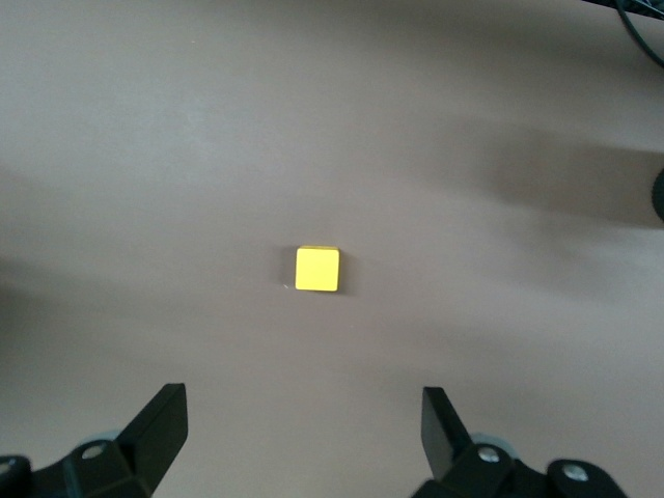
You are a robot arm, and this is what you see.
**Question:** Tell the distance of the fingers tips to the yellow block. Answer in metres.
**Answer:** 0.30m.

